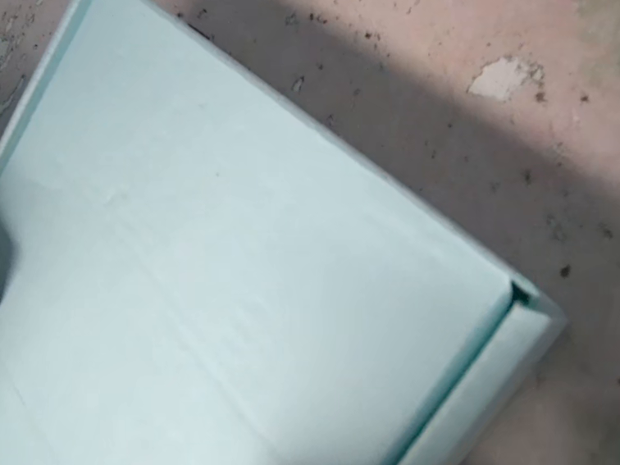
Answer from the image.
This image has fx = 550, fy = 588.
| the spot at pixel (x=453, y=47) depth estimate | 15cm |
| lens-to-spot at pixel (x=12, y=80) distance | 26cm |
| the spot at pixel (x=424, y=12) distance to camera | 16cm |
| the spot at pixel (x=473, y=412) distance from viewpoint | 9cm |
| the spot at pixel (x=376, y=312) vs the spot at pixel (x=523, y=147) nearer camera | the spot at pixel (x=376, y=312) |
